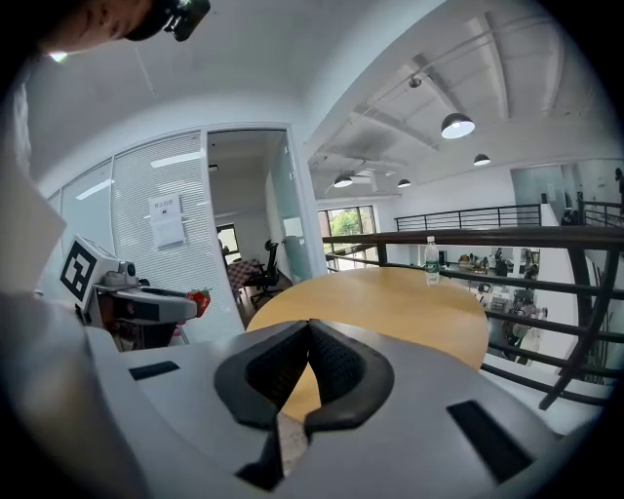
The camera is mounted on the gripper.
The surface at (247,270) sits 2.70 m from the camera.
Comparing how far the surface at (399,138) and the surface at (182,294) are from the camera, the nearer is the surface at (182,294).
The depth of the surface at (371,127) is 3.00 m.
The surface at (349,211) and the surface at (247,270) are 4.89 m apart.
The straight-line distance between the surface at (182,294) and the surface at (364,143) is 5.12 m.
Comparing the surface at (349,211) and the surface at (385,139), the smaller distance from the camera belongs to the surface at (385,139).
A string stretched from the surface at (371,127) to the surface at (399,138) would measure 1.33 m.
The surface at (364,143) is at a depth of 3.79 m.
